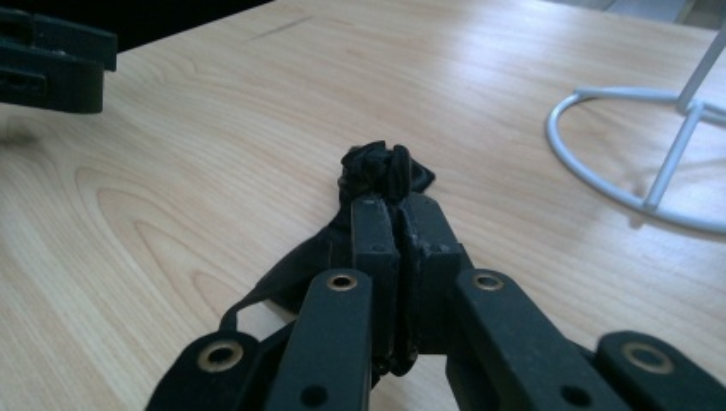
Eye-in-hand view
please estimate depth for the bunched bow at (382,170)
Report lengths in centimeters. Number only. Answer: 11
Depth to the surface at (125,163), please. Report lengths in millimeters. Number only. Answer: 218
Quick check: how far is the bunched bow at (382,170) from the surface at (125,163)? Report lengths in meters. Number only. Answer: 0.18
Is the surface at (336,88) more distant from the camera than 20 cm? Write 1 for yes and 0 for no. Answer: 1
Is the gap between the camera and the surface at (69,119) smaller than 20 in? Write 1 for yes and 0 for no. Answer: 1
